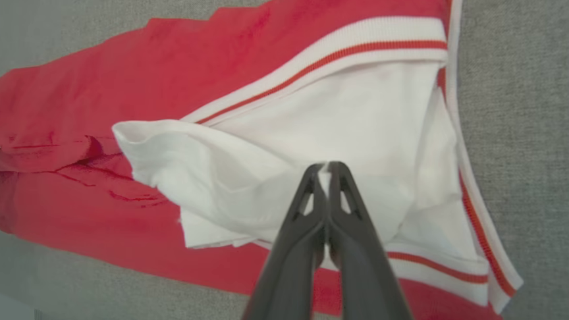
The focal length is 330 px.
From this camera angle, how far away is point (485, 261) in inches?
4.45

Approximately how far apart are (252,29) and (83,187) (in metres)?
0.17

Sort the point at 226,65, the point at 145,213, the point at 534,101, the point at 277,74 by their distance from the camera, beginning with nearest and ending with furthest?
the point at 534,101 < the point at 277,74 < the point at 226,65 < the point at 145,213

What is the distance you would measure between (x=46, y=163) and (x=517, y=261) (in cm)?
31.6

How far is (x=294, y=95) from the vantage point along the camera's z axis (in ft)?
0.47

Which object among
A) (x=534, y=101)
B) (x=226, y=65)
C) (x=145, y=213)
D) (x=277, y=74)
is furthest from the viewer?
(x=145, y=213)

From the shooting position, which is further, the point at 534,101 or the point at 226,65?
the point at 226,65

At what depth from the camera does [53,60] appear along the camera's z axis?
295mm

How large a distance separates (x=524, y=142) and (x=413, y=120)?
0.04 meters

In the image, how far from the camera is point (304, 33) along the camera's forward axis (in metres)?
0.14

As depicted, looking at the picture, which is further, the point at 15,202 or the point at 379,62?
the point at 15,202

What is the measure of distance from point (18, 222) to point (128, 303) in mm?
156

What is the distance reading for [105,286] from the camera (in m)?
0.27

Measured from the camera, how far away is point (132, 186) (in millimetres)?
222

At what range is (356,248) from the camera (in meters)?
0.07

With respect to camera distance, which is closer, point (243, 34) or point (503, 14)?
point (503, 14)

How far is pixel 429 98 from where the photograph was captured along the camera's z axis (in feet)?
0.40

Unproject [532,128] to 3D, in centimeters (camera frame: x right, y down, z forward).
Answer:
(9.5, -1.2, 11.4)

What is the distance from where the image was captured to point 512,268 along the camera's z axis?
11.8cm

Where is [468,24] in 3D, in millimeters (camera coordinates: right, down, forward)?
(77, -57, 126)

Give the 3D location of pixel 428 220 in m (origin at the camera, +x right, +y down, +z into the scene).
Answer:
(0.055, 0.024, 0.122)

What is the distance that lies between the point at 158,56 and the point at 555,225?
0.22 metres

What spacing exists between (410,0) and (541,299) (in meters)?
0.12
